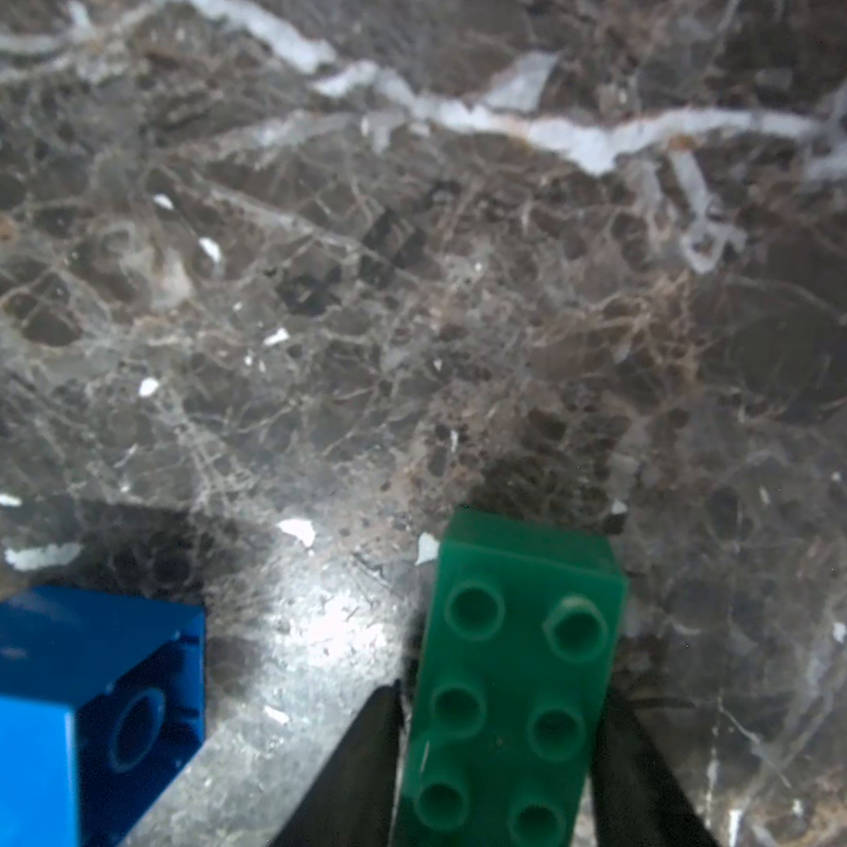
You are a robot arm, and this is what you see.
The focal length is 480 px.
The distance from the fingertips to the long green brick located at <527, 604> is 30 mm.
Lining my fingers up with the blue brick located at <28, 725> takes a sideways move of 71 mm left.
